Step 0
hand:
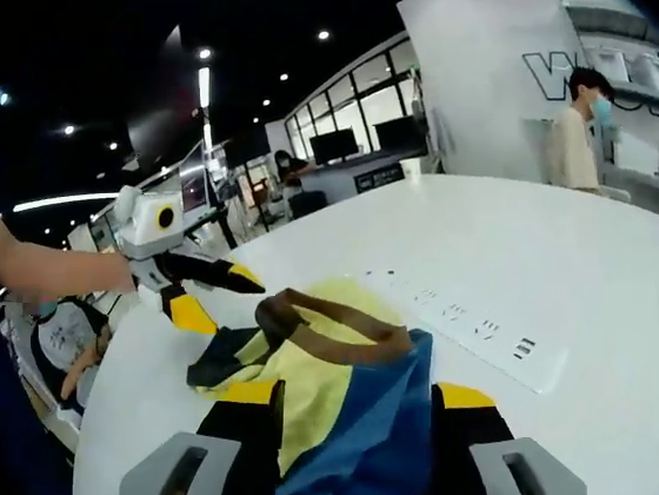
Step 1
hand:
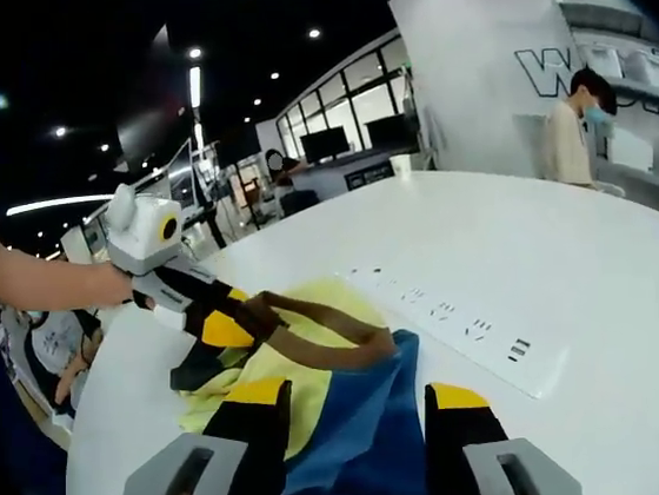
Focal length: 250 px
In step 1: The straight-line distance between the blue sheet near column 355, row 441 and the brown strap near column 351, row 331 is 9 cm.
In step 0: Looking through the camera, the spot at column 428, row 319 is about 23 cm away.
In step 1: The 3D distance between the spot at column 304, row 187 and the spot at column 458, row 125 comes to 177 cm.
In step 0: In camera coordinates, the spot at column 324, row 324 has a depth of 22 cm.
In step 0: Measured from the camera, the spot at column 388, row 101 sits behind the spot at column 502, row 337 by 323 cm.
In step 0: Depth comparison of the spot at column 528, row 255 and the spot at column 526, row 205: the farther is the spot at column 526, row 205.
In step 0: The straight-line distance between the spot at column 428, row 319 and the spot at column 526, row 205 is 41 cm.
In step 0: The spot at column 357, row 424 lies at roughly 12 cm from the camera.
